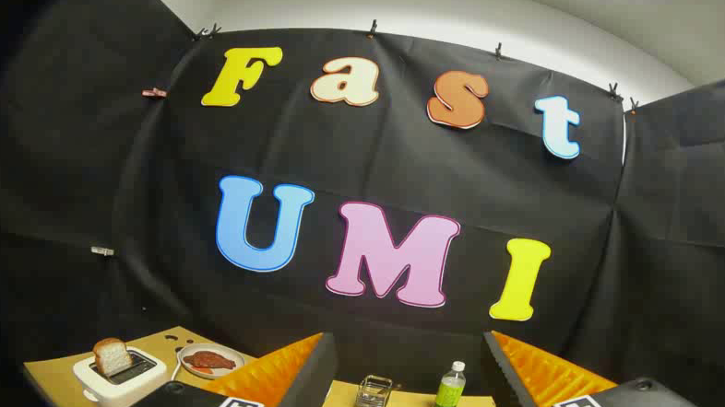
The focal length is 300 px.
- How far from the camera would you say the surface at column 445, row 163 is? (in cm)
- That's 86.2 centimetres.
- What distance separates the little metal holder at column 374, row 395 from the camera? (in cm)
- Close to 57.4 centimetres.
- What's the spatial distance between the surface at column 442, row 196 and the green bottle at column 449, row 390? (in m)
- They're about 0.603 metres apart.
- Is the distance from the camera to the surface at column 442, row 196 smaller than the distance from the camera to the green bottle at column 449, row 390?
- no
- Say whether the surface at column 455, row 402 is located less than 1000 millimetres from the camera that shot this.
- yes
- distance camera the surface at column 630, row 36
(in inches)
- The camera is 38.9 inches from the surface at column 630, row 36.
